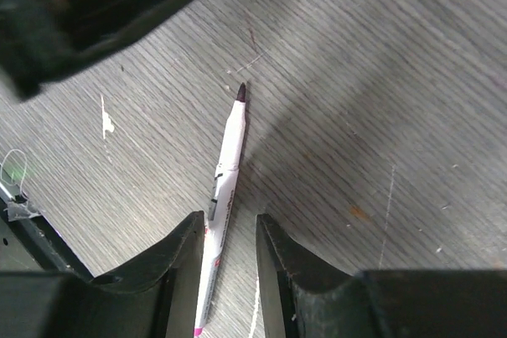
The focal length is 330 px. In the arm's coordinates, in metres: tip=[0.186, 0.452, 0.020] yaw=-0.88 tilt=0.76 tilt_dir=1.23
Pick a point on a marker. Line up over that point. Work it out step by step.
Marker: at (226, 173)
Spot straight below the gripper: (234, 216)
Gap right in the image ≈ -0.002 m
Gap up in the image ≈ 0.021 m
Image right, in the arm's axes = (cos(yaw), sin(yaw)) = (cos(-0.88), sin(-0.88)) = (0.637, -0.771)
Image up, in the arm's axes = (-sin(yaw), cos(yaw)) = (0.771, 0.637)
Move = gap right · image right + gap up · image up = -0.002 · (0.637, -0.771) + 0.021 · (0.771, 0.637) = (0.015, 0.015) m
New position = tip + move = (0.186, 0.452) + (0.015, 0.015) = (0.201, 0.467) m
Distance to move = √(0.015² + 0.015²) = 0.021 m
Lined up already (within 0.02 m)? 0.021 ≥ 0.02, so no
